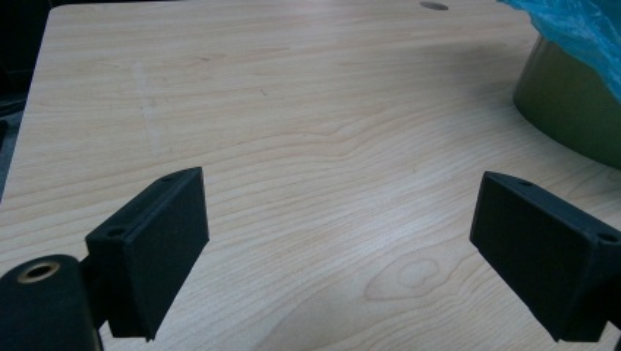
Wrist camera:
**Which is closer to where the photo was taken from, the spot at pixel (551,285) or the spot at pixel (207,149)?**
spot at pixel (551,285)

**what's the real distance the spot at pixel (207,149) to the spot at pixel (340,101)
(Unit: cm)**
12.4

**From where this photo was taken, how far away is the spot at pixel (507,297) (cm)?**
15.5

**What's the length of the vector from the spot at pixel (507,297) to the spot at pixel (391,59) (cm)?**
27.8

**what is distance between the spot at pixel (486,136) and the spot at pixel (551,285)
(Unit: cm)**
21.5

